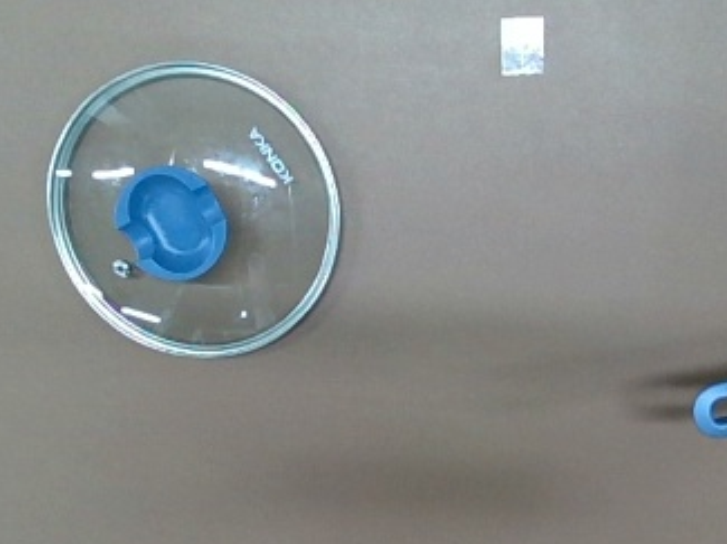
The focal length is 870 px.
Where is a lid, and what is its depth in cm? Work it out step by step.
Location: (191, 209)
Edge pixels: (193, 63), (193, 354)
Apparent size = 354 - 63 = 291 px
Physical size ≈ 16.9 cm
Distance = focal length × physical size / apparent size = 870 × 16.9 / 291 = 50.5 cm
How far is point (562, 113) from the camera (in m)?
0.502
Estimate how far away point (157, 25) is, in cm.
48.7
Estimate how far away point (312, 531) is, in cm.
57.4
